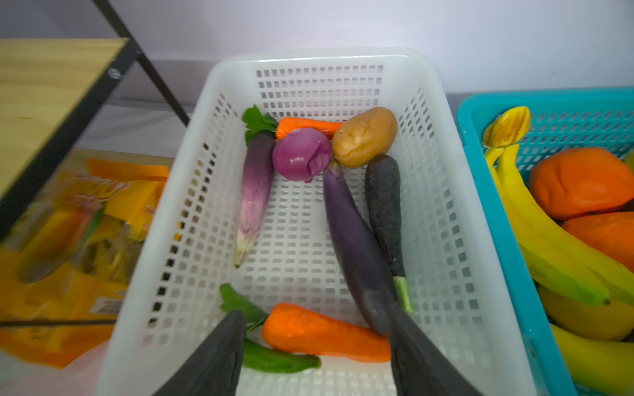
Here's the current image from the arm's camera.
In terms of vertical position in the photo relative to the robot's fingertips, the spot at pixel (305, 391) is further down.
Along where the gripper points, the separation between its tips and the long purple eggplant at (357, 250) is 11 cm.
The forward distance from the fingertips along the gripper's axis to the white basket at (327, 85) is 26 cm.
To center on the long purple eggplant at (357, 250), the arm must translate right.
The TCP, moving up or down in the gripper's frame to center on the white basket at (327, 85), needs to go 7 cm up.
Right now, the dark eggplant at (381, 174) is 20 cm from the gripper tips.
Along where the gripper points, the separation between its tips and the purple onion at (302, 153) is 18 cm.
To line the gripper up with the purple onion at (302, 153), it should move 1 cm left and 1 cm up.
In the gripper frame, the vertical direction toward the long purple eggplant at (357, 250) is down.
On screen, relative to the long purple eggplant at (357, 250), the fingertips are lower.
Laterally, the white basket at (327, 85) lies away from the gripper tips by 2 cm right.
